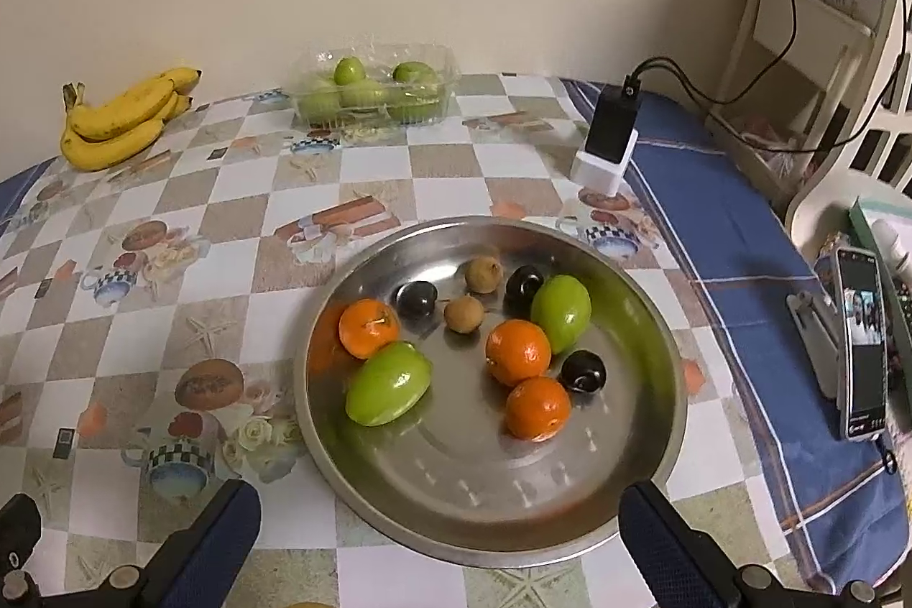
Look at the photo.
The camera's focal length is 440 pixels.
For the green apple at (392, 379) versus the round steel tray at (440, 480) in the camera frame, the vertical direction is up.
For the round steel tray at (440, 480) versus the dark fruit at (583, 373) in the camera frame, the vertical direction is down.
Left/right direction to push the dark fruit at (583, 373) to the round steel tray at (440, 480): left.
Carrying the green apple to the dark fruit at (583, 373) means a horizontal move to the right in the frame.
